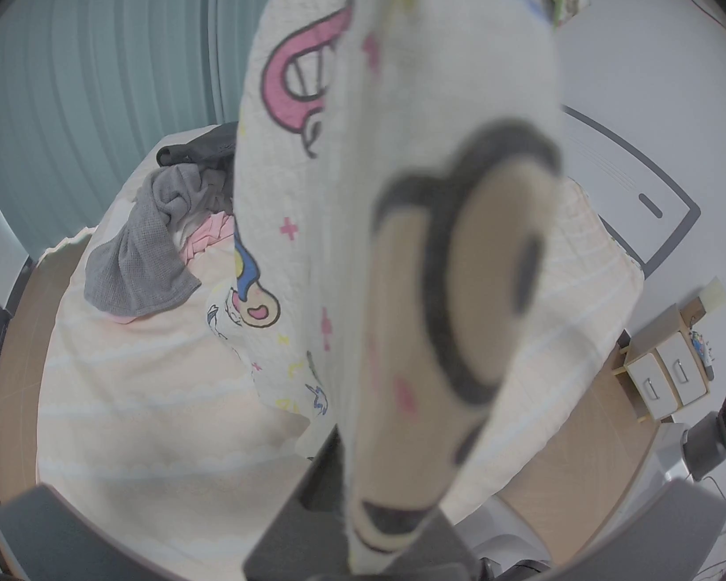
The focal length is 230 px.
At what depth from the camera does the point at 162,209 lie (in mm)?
221

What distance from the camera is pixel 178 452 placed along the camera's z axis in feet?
0.494

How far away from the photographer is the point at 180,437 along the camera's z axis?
160mm

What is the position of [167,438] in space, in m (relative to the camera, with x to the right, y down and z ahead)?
(-0.196, 0.145, 0.156)

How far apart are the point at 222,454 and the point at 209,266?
0.834 feet

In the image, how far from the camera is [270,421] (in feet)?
0.624

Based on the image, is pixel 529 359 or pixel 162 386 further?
pixel 529 359

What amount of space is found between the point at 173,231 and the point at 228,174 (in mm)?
127

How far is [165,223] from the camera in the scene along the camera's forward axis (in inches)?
9.05

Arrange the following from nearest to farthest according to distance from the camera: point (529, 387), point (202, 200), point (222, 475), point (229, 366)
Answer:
1. point (222, 475)
2. point (229, 366)
3. point (529, 387)
4. point (202, 200)

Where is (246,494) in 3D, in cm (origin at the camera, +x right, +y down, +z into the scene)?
(-10.3, 18.0, 14.4)

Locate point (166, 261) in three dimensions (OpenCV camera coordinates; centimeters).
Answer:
(-24.7, -4.0, 23.2)

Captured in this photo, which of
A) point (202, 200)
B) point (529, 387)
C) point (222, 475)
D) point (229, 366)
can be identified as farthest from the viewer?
point (202, 200)

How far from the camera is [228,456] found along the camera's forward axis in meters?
0.161

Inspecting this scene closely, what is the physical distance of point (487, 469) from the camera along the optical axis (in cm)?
18.5

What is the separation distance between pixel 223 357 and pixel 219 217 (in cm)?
24.7

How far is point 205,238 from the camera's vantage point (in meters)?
0.313

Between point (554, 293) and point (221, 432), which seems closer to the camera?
point (221, 432)

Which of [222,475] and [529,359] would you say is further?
[529,359]

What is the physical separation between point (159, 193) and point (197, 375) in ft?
0.772

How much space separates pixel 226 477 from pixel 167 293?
22.4 cm

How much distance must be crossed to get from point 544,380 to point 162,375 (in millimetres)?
492

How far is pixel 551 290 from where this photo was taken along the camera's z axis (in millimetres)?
384
